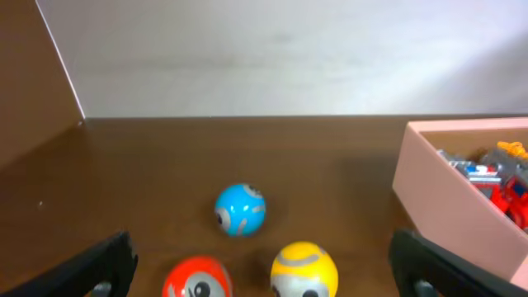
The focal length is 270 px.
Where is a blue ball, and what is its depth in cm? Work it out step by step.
Pixel: (241, 203)
Endpoints: (240, 184), (240, 235)
Size in the image = 235 - 184 = 51 px
Real size ~ 5.7 cm
Distance from the camera = focal length * real size / size in the image = 270 * 5.7 / 51 = 30.2 cm
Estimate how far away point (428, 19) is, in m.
0.507
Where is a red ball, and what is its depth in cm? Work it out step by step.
Pixel: (199, 279)
Endpoints: (168, 276), (228, 276)
Size in the image = 228 - 168 = 60 px
Real size ~ 4.9 cm
Distance from the camera = focal length * real size / size in the image = 270 * 4.9 / 60 = 22.1 cm
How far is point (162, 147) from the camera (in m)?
0.533
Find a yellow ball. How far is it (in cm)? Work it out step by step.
Pixel: (305, 277)
Endpoints: (271, 269), (336, 269)
Size in the image = 336 - 271 = 65 px
Real size ~ 5.5 cm
Distance from the camera = focal length * real size / size in the image = 270 * 5.5 / 65 = 22.8 cm
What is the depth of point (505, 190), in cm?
29.1
